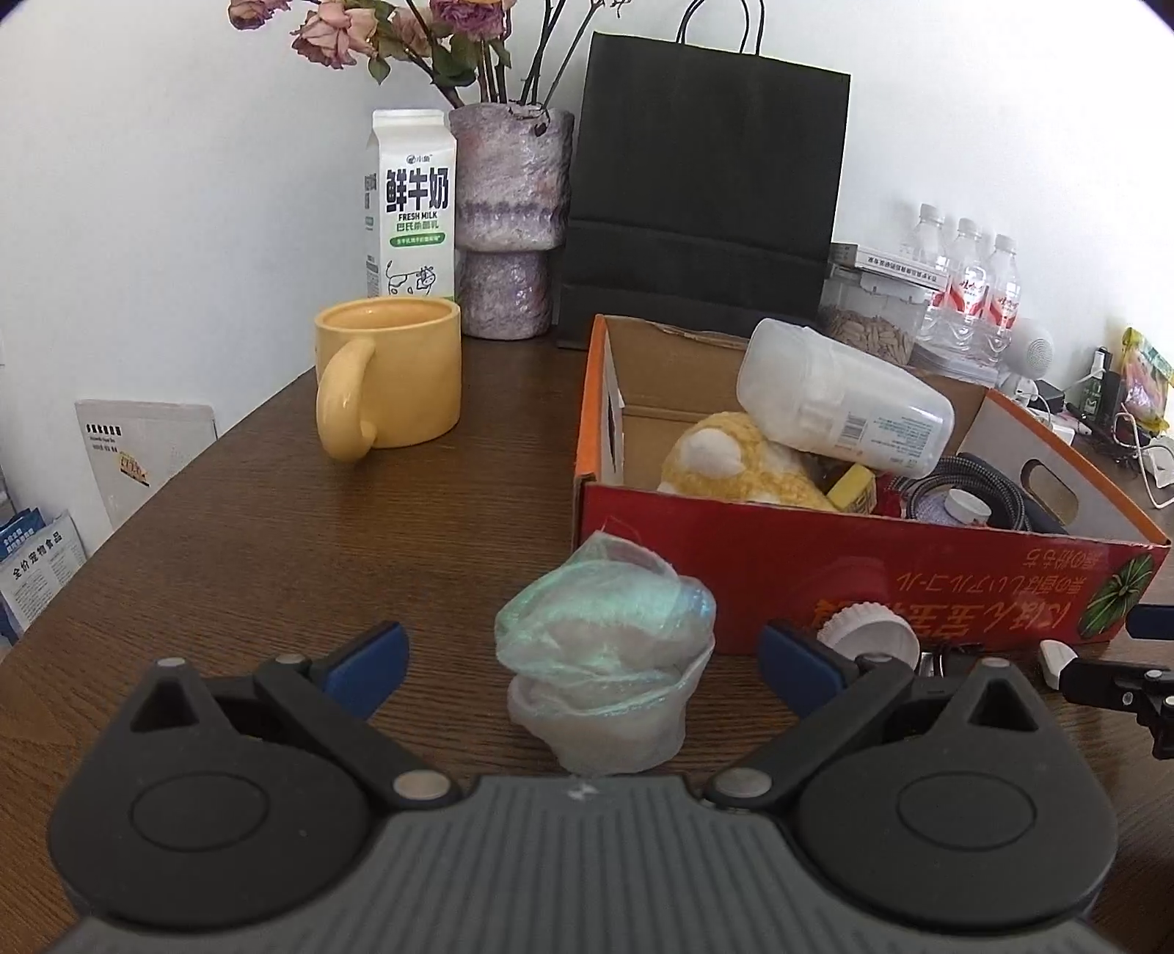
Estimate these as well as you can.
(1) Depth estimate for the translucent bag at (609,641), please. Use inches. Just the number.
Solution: 5.3
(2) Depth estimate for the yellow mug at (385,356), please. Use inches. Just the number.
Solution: 11.3
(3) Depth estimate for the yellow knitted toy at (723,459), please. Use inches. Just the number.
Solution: 8.3
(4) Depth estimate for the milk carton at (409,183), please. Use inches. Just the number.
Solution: 15.9
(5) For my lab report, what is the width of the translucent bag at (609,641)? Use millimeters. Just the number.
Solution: 56
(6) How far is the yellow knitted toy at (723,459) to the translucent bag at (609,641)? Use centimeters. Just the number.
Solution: 10.4
